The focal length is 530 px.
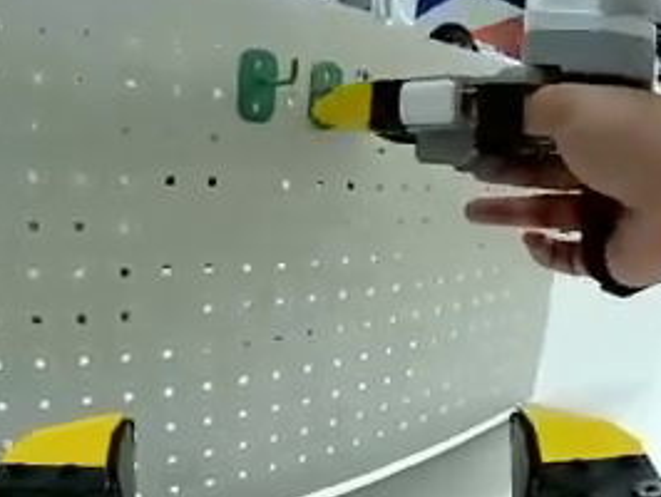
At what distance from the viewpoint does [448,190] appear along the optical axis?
0.42 metres

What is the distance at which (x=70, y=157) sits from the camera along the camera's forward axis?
0.813 feet

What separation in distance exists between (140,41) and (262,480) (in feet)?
1.01

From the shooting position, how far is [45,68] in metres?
0.23

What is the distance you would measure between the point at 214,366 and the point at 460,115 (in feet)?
0.69

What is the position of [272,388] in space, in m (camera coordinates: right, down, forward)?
(-0.039, 0.097, 0.351)

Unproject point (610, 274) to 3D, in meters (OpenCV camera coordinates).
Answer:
(0.131, 0.016, 0.222)

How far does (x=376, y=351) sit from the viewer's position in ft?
1.32

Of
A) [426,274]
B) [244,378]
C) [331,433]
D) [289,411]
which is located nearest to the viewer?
[244,378]

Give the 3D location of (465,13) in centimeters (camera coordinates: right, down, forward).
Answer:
(114.9, -192.5, 396.5)

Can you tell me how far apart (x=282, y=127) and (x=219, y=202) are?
6.1 centimetres

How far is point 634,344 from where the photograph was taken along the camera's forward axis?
769mm

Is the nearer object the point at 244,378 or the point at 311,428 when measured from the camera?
the point at 244,378

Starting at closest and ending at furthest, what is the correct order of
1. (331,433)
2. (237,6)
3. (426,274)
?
1. (237,6)
2. (331,433)
3. (426,274)

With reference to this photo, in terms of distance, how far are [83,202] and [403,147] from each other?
0.23 m

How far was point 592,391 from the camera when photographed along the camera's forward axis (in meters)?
0.61

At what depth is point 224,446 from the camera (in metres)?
0.34

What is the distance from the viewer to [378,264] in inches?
15.24

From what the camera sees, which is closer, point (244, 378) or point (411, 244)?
point (244, 378)

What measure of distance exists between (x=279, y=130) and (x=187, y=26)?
86 mm

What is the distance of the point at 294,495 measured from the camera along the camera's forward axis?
0.38m

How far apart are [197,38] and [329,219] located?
146 mm
